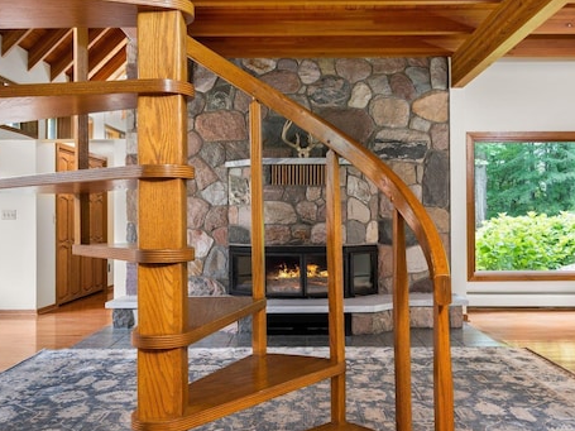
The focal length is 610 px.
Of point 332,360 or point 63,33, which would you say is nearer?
point 332,360

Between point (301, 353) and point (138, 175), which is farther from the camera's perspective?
point (301, 353)

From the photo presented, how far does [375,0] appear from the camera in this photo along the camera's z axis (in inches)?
175

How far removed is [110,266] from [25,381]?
6.00 metres

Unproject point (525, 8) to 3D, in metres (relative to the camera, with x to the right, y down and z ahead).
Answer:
(1.55, -1.35, 3.89)

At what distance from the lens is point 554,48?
5.99 metres

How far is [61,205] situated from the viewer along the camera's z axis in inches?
298

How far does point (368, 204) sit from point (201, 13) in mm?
2207

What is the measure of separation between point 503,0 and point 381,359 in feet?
9.05

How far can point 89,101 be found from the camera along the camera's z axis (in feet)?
5.37

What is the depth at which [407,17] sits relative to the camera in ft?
16.7

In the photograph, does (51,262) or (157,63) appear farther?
(51,262)

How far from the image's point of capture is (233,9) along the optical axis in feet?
16.4

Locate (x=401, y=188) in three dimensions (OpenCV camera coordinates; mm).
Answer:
(302, -70, 1606)

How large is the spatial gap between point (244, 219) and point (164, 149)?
158 inches

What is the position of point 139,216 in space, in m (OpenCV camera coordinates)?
(-0.36, 0.00, 1.51)

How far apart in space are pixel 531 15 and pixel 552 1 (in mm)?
292

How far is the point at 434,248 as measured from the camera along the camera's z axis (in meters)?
1.48

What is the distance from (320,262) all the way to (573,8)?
10.3 ft

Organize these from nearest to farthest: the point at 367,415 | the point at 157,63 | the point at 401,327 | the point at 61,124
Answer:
the point at 157,63
the point at 401,327
the point at 367,415
the point at 61,124

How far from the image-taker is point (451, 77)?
5.76 m

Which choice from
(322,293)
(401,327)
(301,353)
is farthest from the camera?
(322,293)

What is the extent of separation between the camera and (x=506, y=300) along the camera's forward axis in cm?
671
